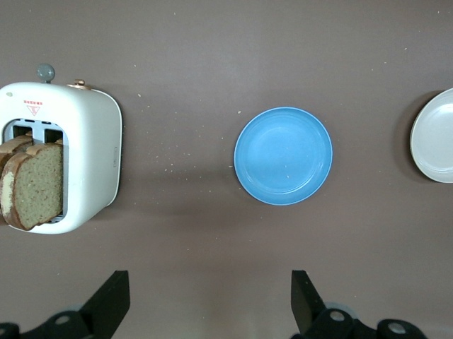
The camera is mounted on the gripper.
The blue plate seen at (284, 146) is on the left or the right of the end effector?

Right.

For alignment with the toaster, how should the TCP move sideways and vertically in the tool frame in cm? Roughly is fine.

Left by 20 centimeters and up by 13 centimeters.

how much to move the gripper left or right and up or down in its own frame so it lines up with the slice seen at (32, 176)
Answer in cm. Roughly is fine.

Left by 24 centimeters and up by 4 centimeters.

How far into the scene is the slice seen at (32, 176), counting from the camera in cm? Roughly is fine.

35 centimeters.

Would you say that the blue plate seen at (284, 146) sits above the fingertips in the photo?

Yes.

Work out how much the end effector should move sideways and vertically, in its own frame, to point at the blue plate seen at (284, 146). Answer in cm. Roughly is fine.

Right by 12 centimeters and up by 8 centimeters.

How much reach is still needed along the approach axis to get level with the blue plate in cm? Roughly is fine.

40 centimeters.

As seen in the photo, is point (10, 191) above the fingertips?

Yes.

